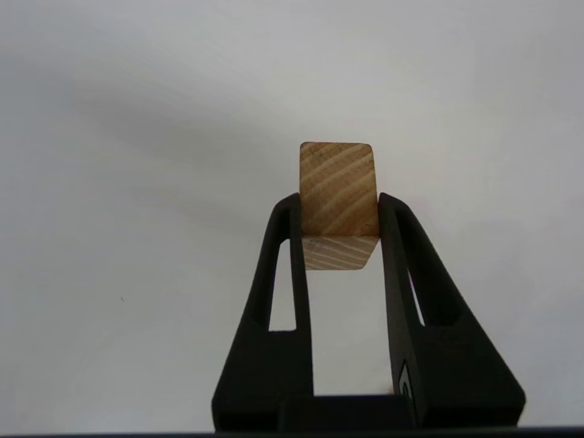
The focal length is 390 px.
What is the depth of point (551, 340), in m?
0.382
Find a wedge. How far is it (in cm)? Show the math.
Position in the image: (337, 192)
Edges: (301, 207), (377, 204)
Size in pixels = sqrt((377 - 301)**2 + (207 - 204)**2) = 76 px
Physical size ~ 2.4 cm
Depth = focal length * physical size / size in pixels = 390 * 2.4 / 76 = 12.3 cm
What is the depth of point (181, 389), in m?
0.324
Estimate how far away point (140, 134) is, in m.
0.256
